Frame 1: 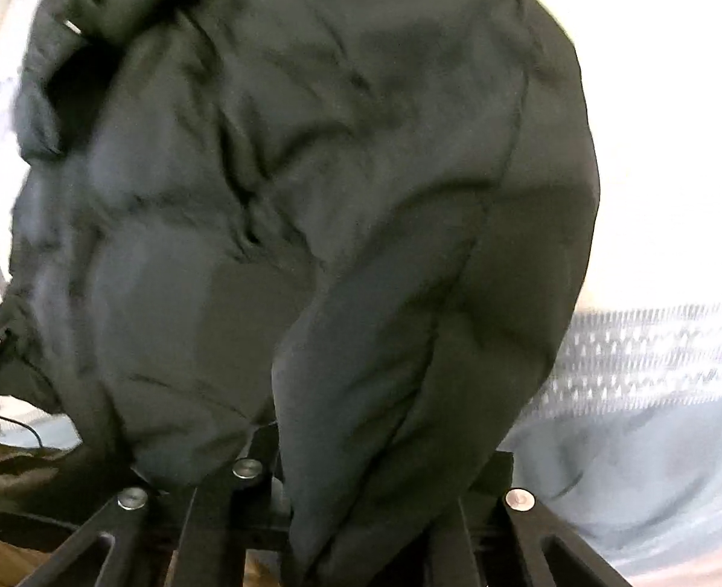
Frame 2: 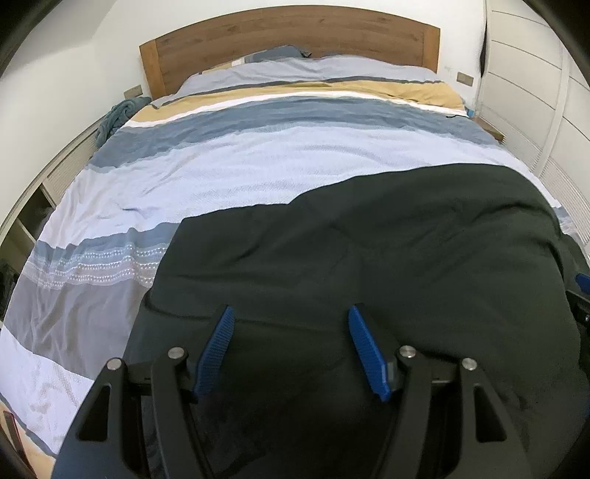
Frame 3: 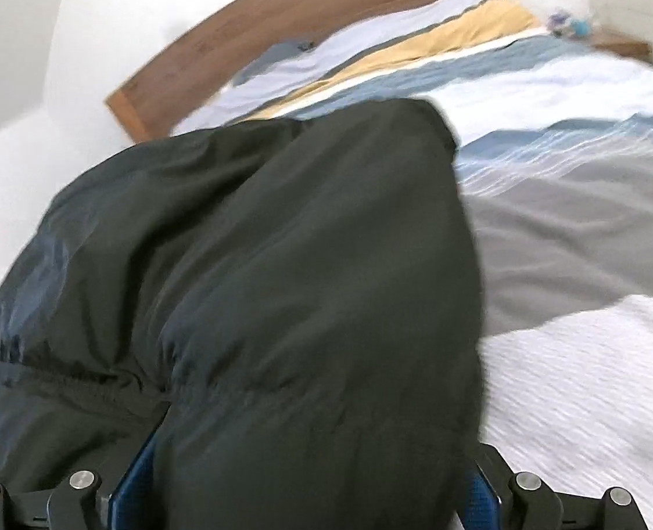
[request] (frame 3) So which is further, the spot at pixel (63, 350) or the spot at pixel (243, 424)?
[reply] spot at pixel (63, 350)
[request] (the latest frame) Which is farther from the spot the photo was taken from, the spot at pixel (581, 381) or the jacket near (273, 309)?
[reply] spot at pixel (581, 381)
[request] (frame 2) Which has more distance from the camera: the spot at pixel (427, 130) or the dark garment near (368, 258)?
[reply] spot at pixel (427, 130)
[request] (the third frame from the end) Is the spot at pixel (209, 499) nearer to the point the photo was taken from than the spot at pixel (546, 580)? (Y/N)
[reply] N
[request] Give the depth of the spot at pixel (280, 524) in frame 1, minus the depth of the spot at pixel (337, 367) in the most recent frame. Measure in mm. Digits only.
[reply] -22
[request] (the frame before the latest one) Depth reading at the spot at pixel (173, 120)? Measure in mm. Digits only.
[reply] 664
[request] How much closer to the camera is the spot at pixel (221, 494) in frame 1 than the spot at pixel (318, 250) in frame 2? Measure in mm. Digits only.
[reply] 82
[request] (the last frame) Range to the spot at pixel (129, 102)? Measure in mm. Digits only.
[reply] 1453
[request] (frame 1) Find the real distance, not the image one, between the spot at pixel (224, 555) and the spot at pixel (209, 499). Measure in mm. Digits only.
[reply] 16
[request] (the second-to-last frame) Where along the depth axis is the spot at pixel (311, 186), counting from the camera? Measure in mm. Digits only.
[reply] 351
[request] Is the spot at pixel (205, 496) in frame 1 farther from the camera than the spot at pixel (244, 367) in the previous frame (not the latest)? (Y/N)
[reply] N
